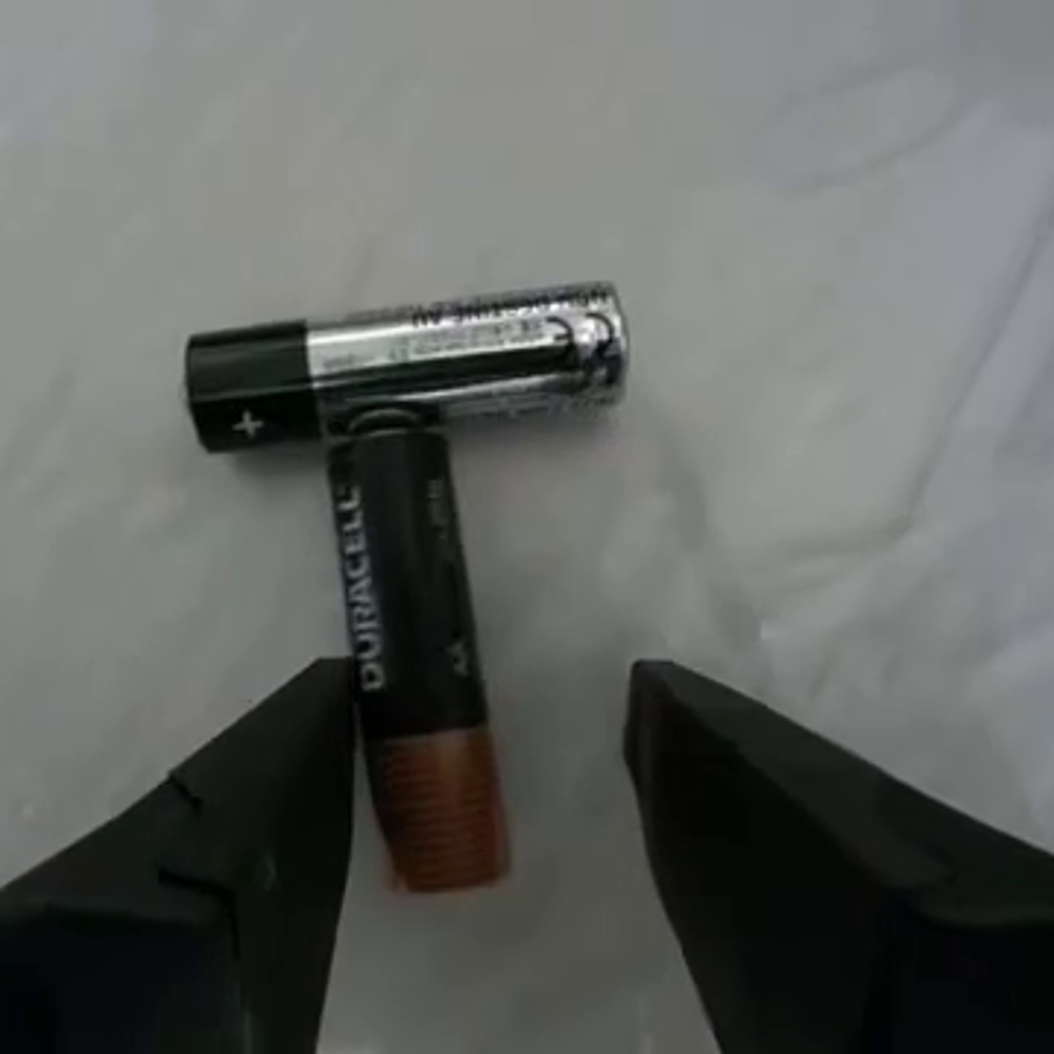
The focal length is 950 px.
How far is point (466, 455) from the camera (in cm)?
11.2
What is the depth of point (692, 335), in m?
0.112
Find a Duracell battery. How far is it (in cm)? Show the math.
Location: (434, 786)
Opposite edges: (378, 427), (450, 887)
Span in the image = √((450 − 378)² + (887 − 427)²) = 466 px
True span ≈ 4.9 cm
Distance = focal length × true span ÷ span in the image = 950 × 4.9 ÷ 466 = 10.0 cm
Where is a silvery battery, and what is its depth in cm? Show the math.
Location: (513, 352)
Opposite edges: (187, 396), (625, 340)
Span in the image = √((625 − 187)² + (396 − 340)²) = 442 px
True span ≈ 4.8 cm
Distance = focal length × true span ÷ span in the image = 950 × 4.8 ÷ 442 = 10.3 cm
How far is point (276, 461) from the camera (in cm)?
11.4
